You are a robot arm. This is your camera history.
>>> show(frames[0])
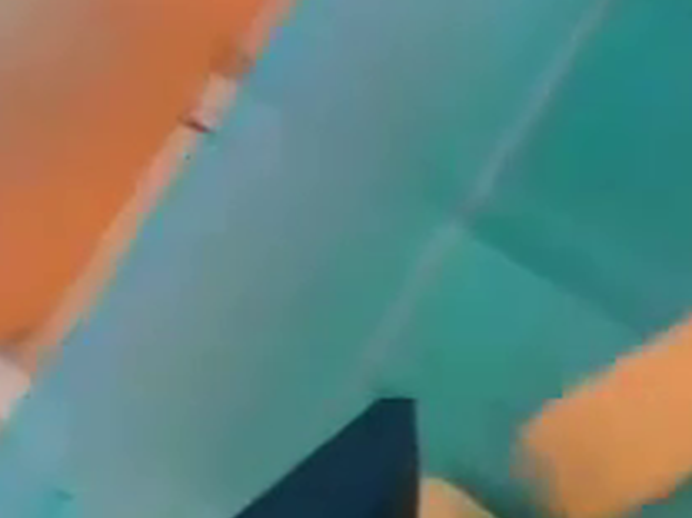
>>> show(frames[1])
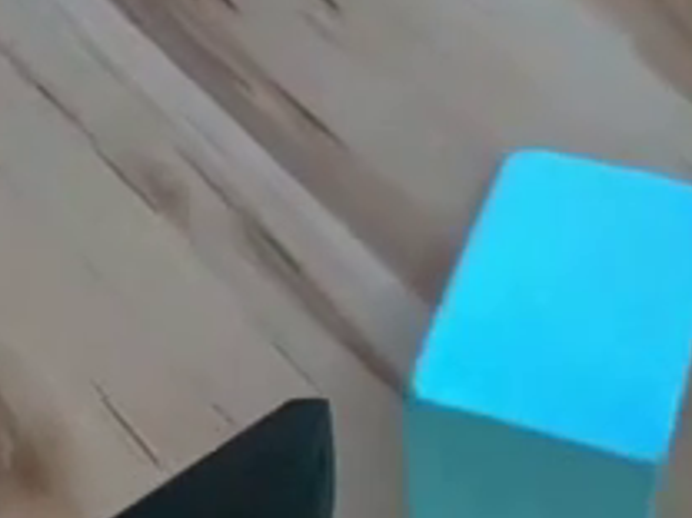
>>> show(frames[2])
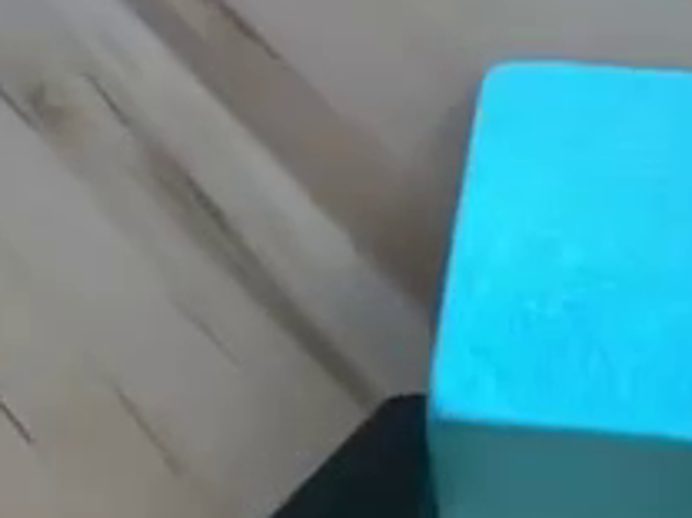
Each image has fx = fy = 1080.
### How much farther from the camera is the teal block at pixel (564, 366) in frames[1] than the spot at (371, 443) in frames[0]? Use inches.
1.1

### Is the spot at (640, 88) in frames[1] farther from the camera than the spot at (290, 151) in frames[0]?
no

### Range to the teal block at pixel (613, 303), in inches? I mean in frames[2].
3.6

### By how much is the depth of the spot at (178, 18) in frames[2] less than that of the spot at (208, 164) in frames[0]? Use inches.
1.6

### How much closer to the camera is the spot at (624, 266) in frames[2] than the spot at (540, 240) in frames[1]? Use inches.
1.5

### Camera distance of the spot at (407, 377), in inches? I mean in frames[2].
4.7

